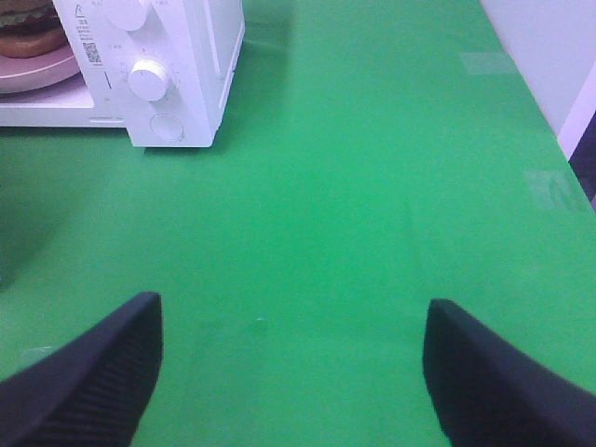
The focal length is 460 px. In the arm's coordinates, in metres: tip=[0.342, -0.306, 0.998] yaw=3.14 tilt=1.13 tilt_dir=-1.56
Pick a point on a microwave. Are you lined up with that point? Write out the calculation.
Microwave: at (186, 74)
Where the gripper would land, going straight down: below the image
Offset right in the image ≈ -0.105 m
Offset up in the image ≈ 0.346 m
Image right, in the arm's axes = (cos(yaw), sin(yaw)) = (cos(3.14), sin(3.14)) = (-1.000, 0.002)
Image up, in the arm's axes = (-sin(yaw), cos(yaw)) = (-0.002, -1.000)
Move = offset right · image right + offset up · image up = -0.105 · (-1.000, 0.002) + 0.346 · (-0.002, -1.000) = (0.104, -0.346) m
Target = tip + move = (0.342, -0.306) + (0.104, -0.346) = (0.446, -0.652) m
Distance to move = √(0.104² + (-0.346)²) = 0.361 m
Lined up (within 0.02 m)? 0.361 ≥ 0.02, so no
